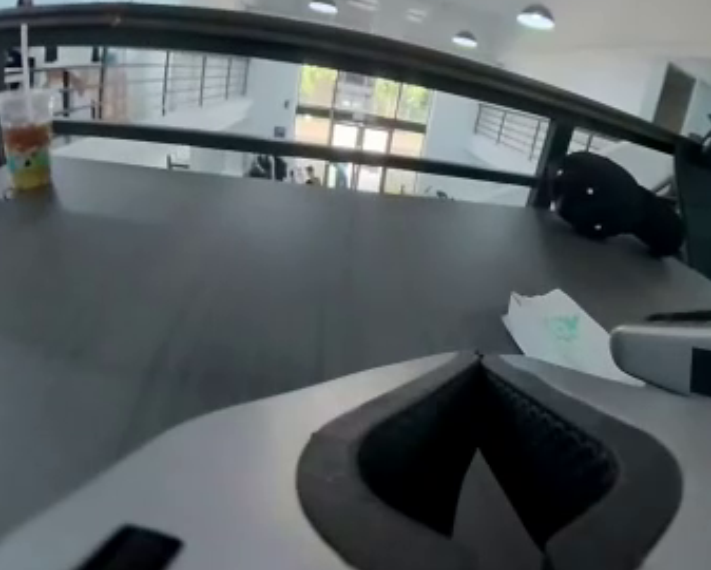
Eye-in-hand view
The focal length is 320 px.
Depth comparison between the surface at <587, 3> and the surface at <625, 182>: which is farther?
the surface at <587, 3>

Tell me the distance from the camera to the surface at <661, 15>. Measure in cm. No need to be exact. Say it as you would aloud.
one hundred seventy-nine centimetres

ok so the surface at <627, 334> and the surface at <669, 142>, which one is further away from the camera in this shot
the surface at <669, 142>

Estimate how far from the lens the surface at <536, 11> is. Measure in cm. No need to be exact. Say it as you would aloud.
two hundred seventy-three centimetres

Straight-line distance, the surface at <625, 182> to the surface at <657, 102>? Measure in cm. No need to be exact. Say it as you would aloud.
four hundred seventy-four centimetres

